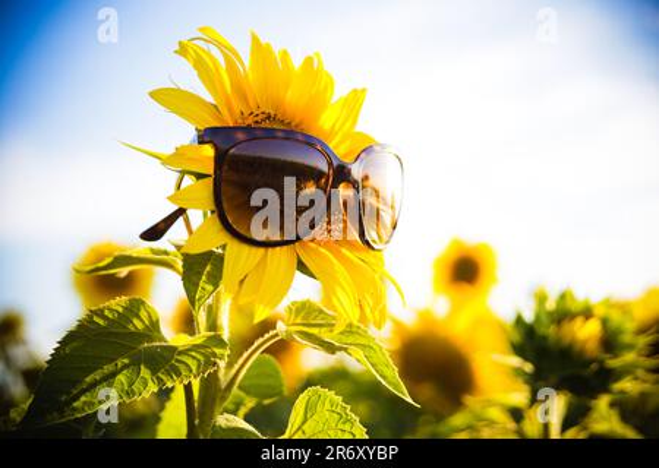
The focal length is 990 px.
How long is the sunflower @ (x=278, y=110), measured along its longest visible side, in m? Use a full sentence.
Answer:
The overall length of the sunflower @ (x=278, y=110) works out to 0.155 metres.
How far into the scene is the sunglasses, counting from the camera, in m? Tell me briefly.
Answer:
From the lens, the sunglasses are about 0.470 metres away.
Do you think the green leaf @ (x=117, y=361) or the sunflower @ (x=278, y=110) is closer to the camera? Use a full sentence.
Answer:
Looking at the green leaf @ (x=117, y=361) and the sunflower @ (x=278, y=110), the camera sits closer to the green leaf.
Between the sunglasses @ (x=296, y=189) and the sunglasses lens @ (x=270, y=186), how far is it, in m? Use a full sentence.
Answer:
A straight line from the sunglasses lens @ (x=270, y=186) to the sunglasses @ (x=296, y=189) would be 0.014 metres long.
